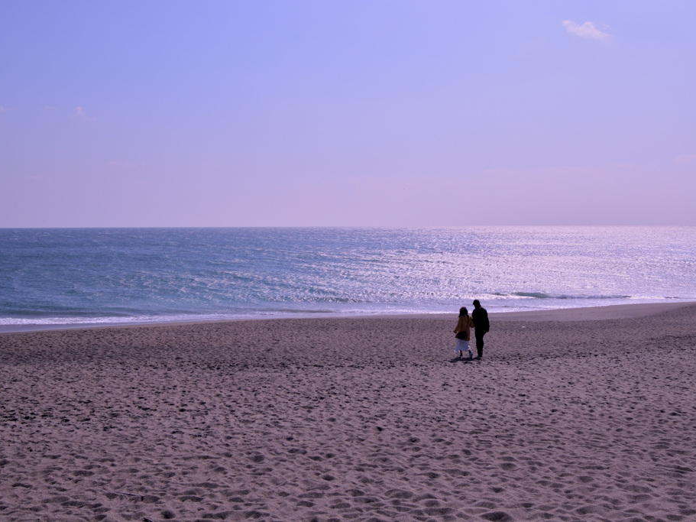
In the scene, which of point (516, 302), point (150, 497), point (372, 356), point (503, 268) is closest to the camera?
point (150, 497)

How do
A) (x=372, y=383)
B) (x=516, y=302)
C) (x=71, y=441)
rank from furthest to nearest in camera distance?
(x=516, y=302), (x=372, y=383), (x=71, y=441)

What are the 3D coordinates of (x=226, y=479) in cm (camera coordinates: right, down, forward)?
(-140, 253, 626)

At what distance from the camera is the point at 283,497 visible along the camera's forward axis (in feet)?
18.9

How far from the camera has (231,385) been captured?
10.6 m

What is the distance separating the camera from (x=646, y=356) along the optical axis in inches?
507

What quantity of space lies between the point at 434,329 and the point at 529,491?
13855 millimetres

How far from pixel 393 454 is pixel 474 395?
308 cm

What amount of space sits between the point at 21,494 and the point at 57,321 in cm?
2001

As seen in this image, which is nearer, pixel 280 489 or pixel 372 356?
pixel 280 489

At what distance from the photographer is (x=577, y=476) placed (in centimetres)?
608

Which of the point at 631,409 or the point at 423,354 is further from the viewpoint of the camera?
the point at 423,354

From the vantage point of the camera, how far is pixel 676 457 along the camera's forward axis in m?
6.50

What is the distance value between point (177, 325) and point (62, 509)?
1505cm

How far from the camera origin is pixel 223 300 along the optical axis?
103 feet

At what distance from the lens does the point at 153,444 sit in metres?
7.42

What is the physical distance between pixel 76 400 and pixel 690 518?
924 centimetres

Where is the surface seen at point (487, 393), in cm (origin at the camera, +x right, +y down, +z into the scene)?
(251, 240, 963)

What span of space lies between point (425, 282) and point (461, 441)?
35.1 metres

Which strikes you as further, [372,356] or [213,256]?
[213,256]

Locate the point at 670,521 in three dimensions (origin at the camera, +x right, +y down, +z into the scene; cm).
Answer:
(298, 241, 490)

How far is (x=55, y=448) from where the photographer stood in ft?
24.0

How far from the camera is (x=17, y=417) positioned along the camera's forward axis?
8.65 meters
